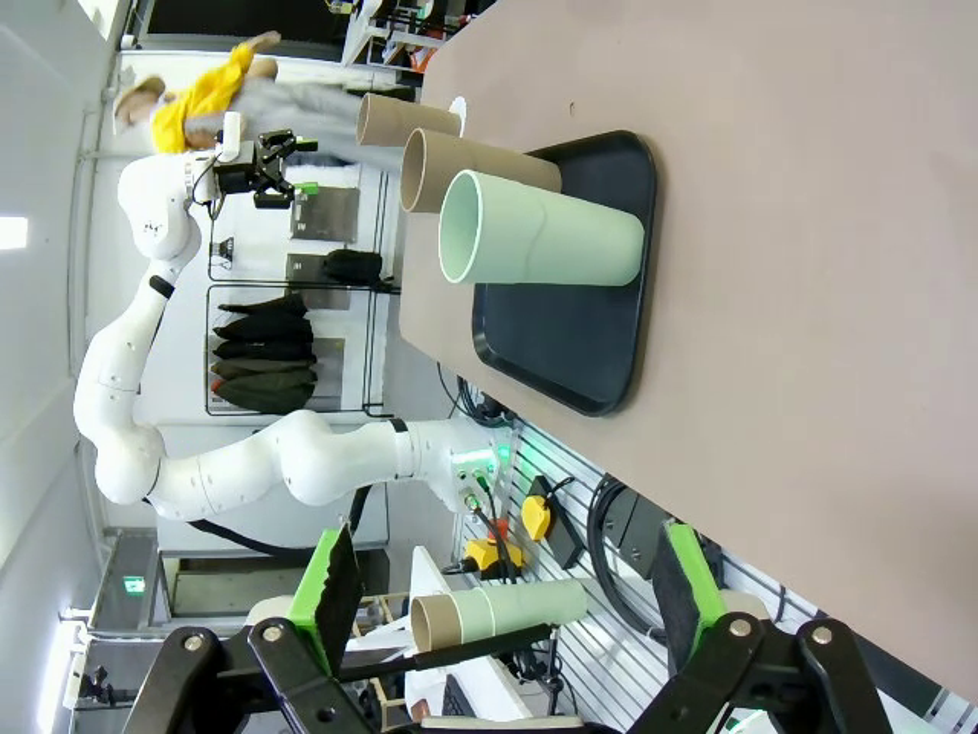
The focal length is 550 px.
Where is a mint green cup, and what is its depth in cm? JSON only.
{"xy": [508, 230], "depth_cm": 38.1}
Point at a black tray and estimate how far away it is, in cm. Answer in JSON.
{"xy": [566, 340], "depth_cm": 56.5}
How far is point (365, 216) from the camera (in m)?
4.140
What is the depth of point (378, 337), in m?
4.418
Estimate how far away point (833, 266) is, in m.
0.290
